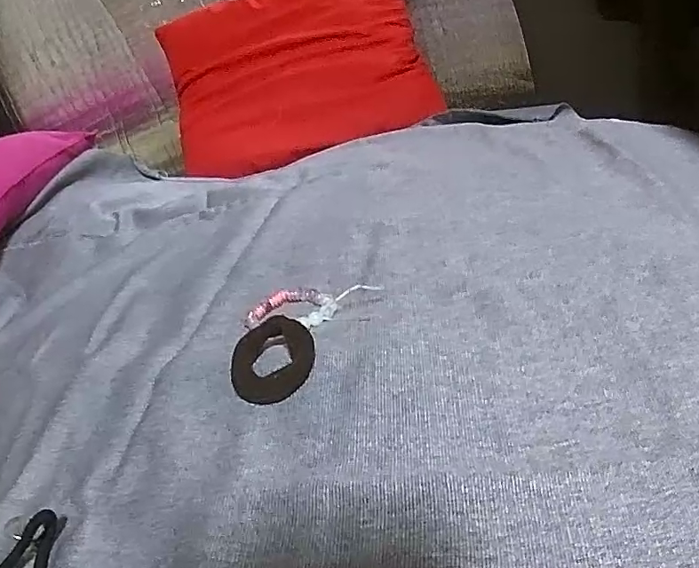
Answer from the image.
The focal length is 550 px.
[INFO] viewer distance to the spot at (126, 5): 34.3in
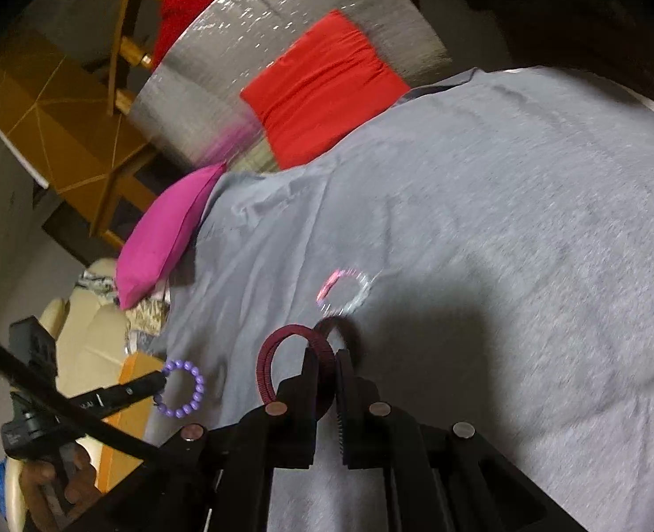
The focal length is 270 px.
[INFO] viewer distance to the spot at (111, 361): 25.0in
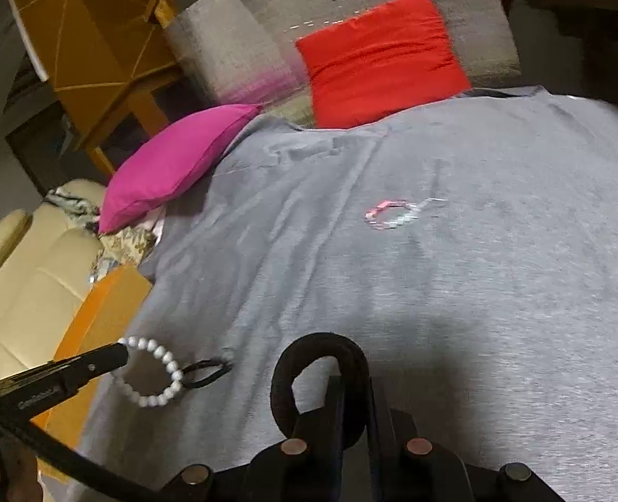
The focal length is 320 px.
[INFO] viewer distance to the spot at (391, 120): 22.3in
